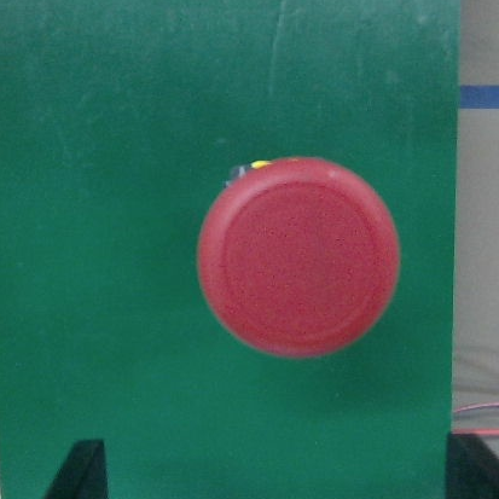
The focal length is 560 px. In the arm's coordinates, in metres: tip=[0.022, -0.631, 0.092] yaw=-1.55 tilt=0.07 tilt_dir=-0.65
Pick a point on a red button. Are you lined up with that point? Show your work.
Red button: pixel (299, 249)
Where the gripper would land: (264, 419)
Offset right in the picture ≈ 0.008 m
Offset up in the picture ≈ 0.057 m
Picture right, in the arm's axes = (cos(yaw), sin(yaw)) = (cos(-1.55), sin(-1.55)) = (0.021, -1.000)
Picture up, in the arm's axes = (-sin(yaw), cos(yaw)) = (1.000, 0.021)
Move = offset right × picture right + offset up × picture up = 0.008 × (0.021, -1.000) + 0.057 × (1.000, 0.021) = (0.057, -0.007) m
New position = tip + move = (0.022, -0.631) + (0.057, -0.007) = (0.079, -0.638) m
Length of the move = √(0.057² + (-0.007)²) = 0.057 m
Lined up (within 0.02 m)? 0.057 ≥ 0.02, so no
